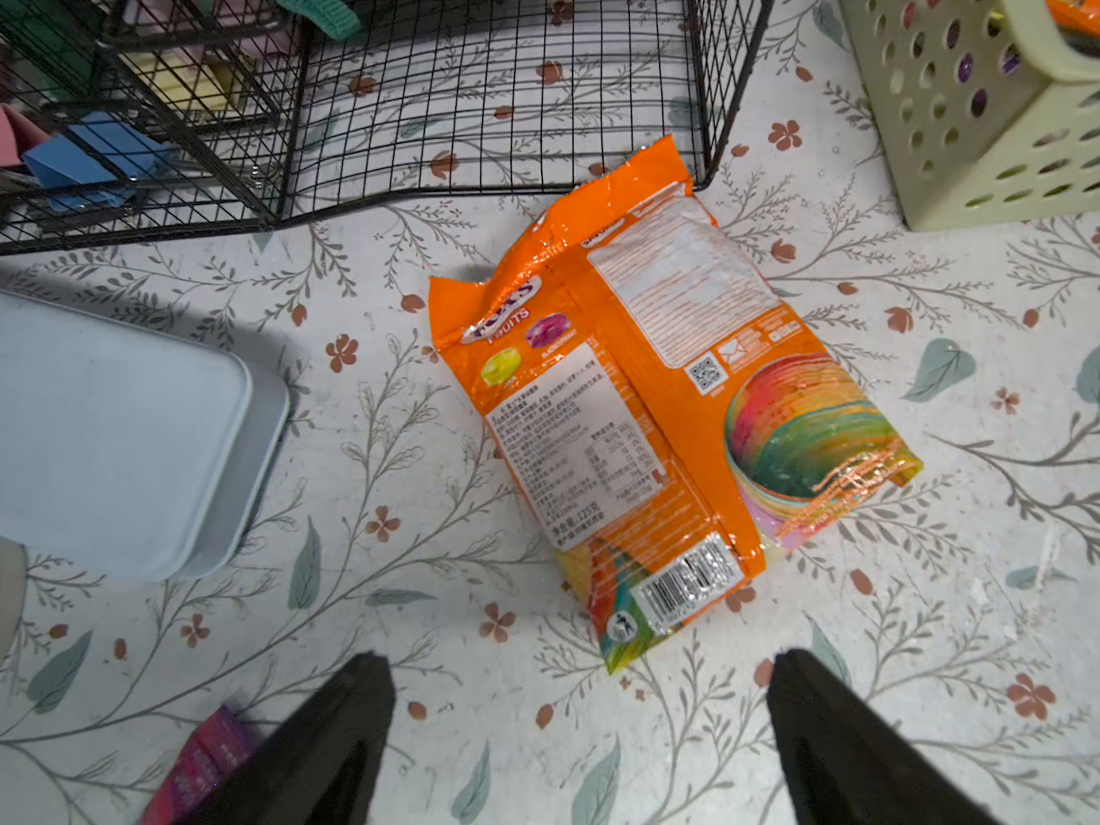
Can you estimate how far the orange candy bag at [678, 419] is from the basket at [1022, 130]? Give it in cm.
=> 13.9 centimeters
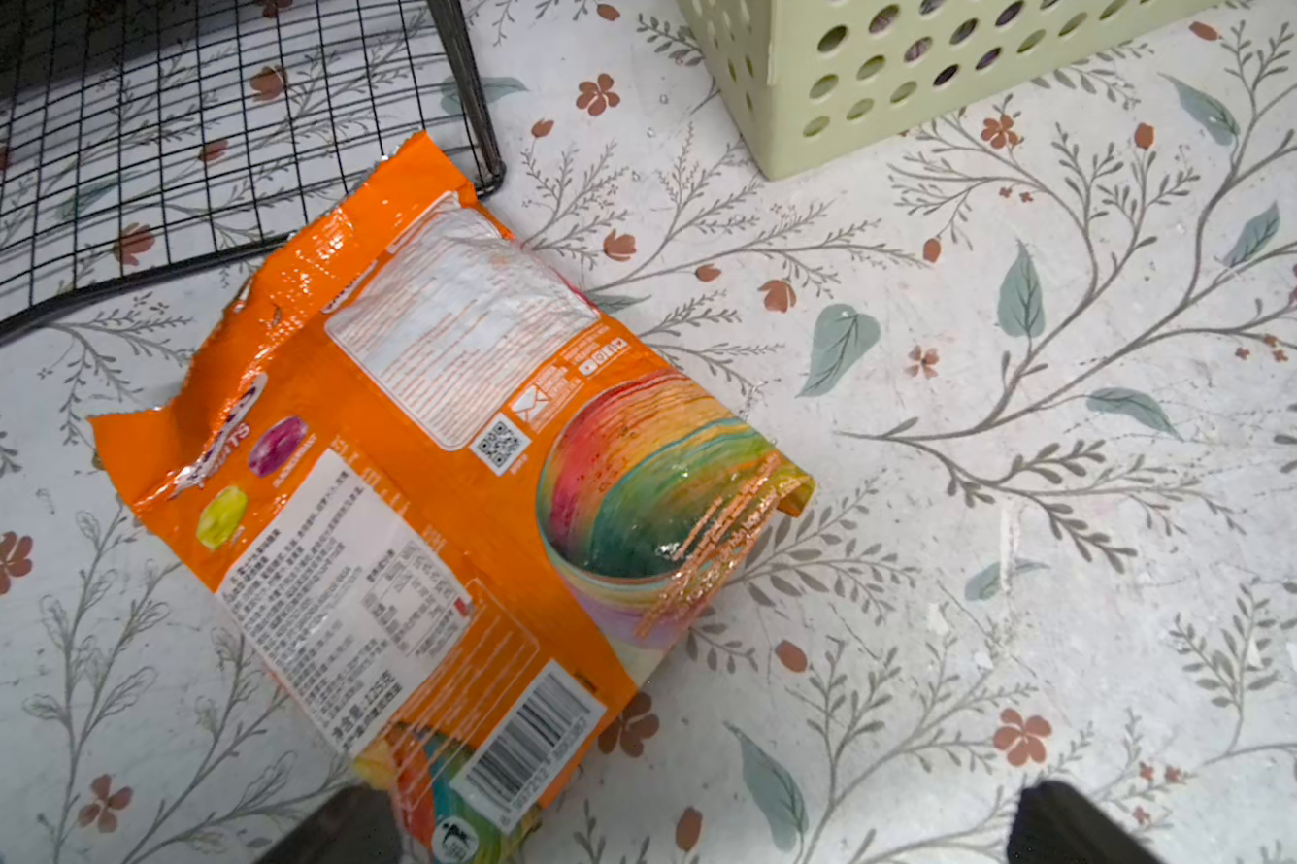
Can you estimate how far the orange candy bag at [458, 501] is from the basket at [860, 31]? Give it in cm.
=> 15.6 centimeters
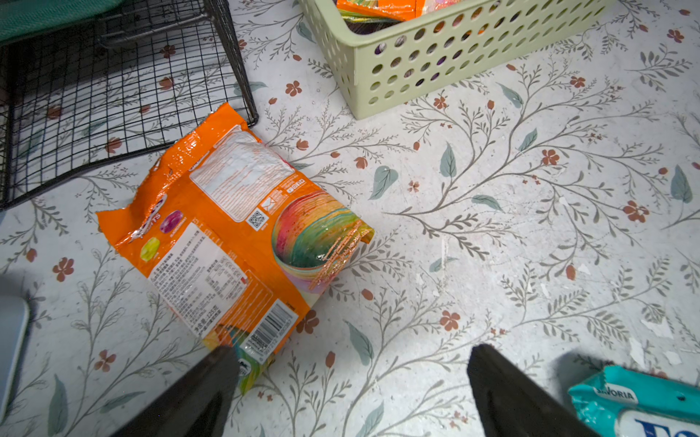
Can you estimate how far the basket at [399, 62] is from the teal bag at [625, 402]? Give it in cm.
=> 25.5 centimeters
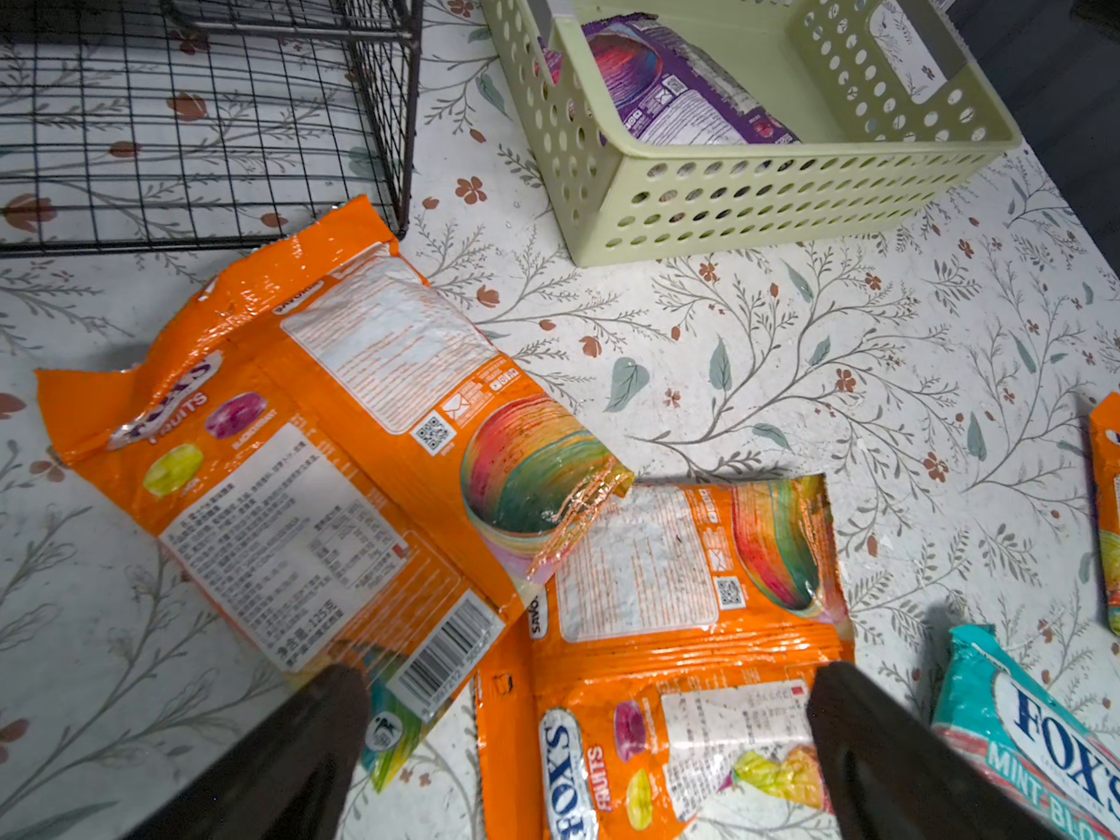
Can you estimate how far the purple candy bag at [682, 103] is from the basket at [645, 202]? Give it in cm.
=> 9.7 centimeters
